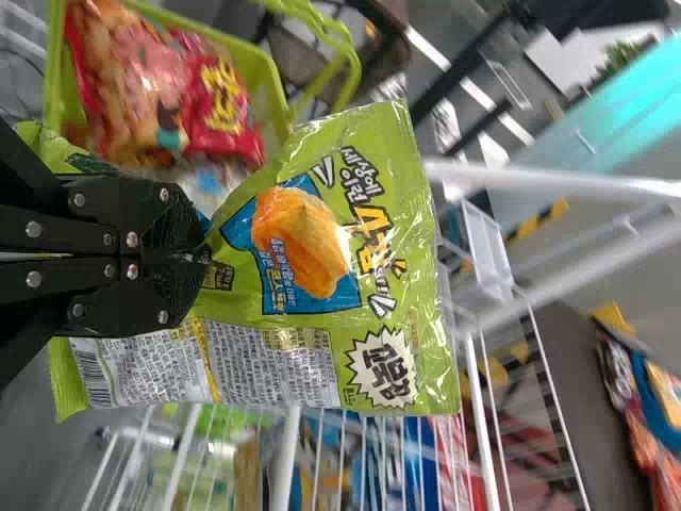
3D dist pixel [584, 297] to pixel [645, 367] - 0.42 m.
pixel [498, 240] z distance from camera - 2.00 m.
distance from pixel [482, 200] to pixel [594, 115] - 0.71 m.
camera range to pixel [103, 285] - 0.12 m.
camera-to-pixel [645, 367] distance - 1.24 m.
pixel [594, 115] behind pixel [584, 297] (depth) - 0.38 m.
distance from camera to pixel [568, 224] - 1.88 m.
